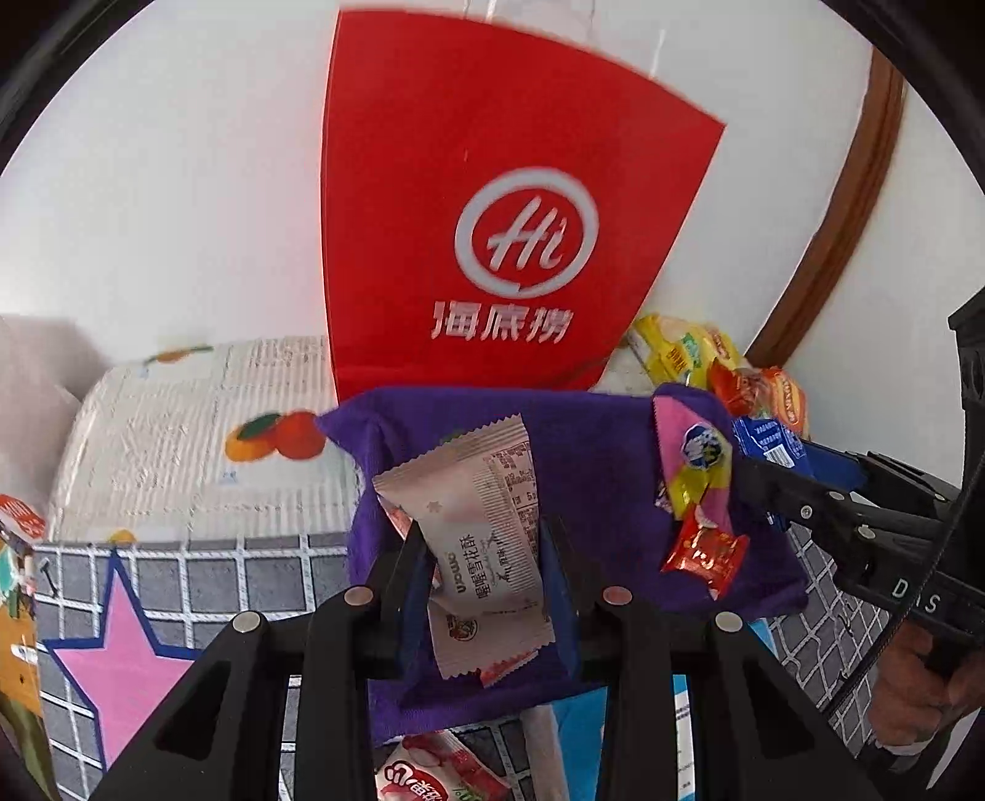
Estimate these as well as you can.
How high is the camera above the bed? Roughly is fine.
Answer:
22 centimeters
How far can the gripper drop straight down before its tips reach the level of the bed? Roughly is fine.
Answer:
10 centimeters
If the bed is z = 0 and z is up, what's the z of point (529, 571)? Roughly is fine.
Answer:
12 centimeters
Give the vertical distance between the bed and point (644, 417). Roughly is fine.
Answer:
3 centimeters
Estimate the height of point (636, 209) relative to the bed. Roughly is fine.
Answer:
19 centimeters
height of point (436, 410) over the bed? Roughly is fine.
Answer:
3 centimeters
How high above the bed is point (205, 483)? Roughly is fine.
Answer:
0 centimeters
